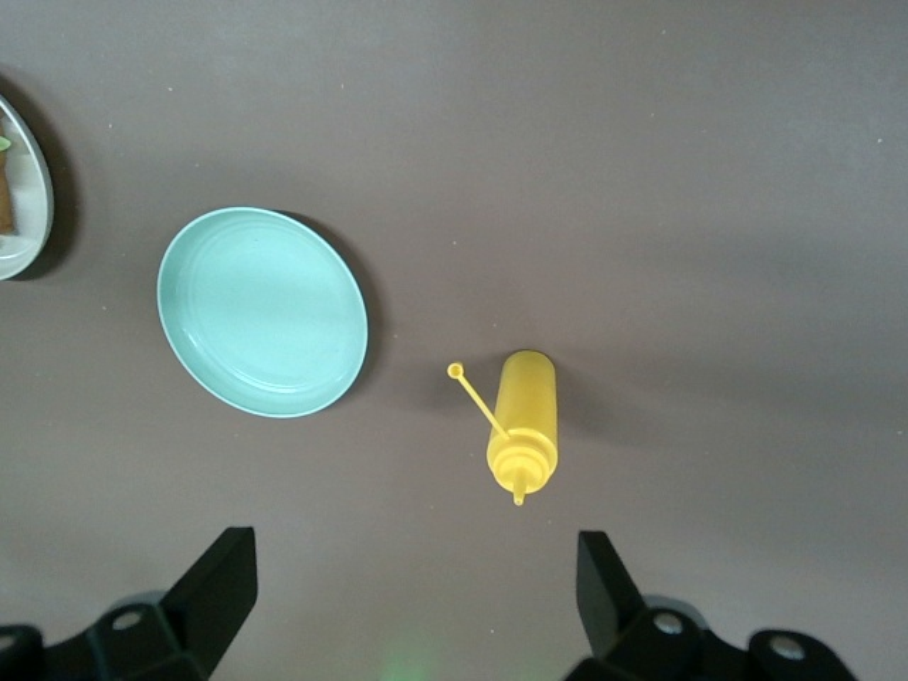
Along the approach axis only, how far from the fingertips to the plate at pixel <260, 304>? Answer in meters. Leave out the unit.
0.351
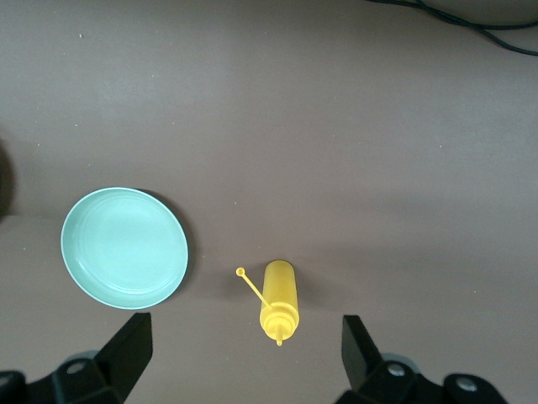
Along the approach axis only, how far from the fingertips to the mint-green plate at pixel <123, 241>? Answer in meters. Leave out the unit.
0.351
